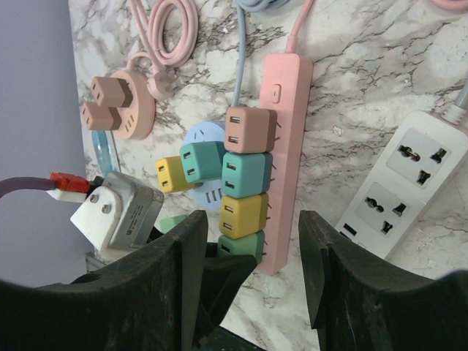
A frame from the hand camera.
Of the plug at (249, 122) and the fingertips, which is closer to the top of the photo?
the plug at (249, 122)
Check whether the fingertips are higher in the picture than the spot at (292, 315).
yes
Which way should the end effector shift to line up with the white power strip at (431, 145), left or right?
right
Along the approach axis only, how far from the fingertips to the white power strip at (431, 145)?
approximately 7.8 cm
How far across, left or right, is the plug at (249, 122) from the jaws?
0.8 cm left
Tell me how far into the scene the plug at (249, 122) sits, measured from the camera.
approximately 28.2 cm
